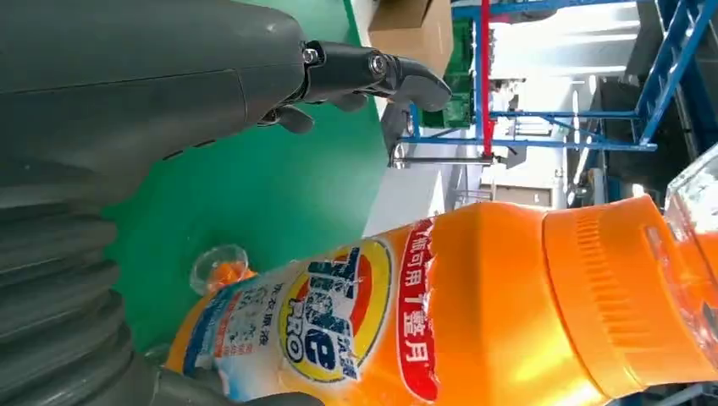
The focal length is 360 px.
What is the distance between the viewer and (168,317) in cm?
34.5

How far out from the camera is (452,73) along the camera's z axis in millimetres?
2749

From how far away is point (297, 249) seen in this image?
56.5 centimetres
